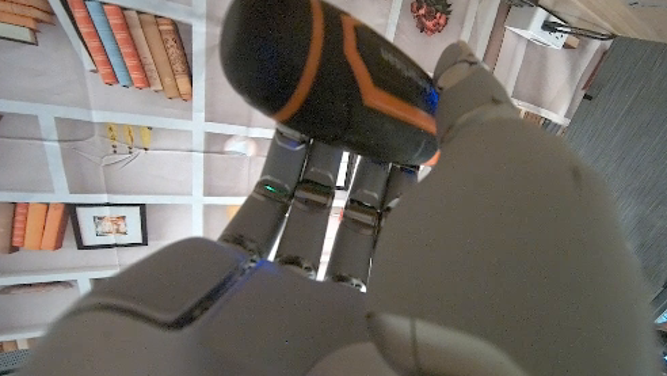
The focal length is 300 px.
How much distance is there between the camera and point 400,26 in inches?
22.56

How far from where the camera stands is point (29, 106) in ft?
1.469

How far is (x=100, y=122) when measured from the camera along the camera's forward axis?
0.482 meters

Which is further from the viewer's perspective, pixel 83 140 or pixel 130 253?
pixel 130 253

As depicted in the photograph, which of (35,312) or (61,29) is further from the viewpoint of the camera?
(35,312)

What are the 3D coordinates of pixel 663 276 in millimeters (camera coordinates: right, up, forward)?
(1472, -363, 1233)

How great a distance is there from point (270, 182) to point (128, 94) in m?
0.471

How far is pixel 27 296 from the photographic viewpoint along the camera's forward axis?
0.570 metres

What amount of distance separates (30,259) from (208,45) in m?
0.461

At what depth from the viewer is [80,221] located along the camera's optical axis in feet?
1.761

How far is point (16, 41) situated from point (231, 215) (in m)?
0.360

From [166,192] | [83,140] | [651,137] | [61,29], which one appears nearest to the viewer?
[61,29]

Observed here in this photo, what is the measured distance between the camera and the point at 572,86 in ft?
2.645

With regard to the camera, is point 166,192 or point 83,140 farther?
point 166,192

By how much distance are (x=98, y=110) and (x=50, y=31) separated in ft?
0.318

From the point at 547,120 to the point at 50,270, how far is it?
46.89 inches

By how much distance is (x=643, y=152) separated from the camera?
52.40 inches

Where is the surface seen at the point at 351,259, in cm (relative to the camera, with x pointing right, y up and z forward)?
(0.8, -2.7, 12.0)

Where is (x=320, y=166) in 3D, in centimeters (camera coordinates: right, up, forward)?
(-0.5, 0.8, 12.7)

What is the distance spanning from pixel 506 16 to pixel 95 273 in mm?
971

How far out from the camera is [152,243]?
0.598 meters

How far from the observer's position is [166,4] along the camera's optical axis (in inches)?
17.49

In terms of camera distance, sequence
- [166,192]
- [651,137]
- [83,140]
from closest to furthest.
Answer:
[83,140] < [166,192] < [651,137]
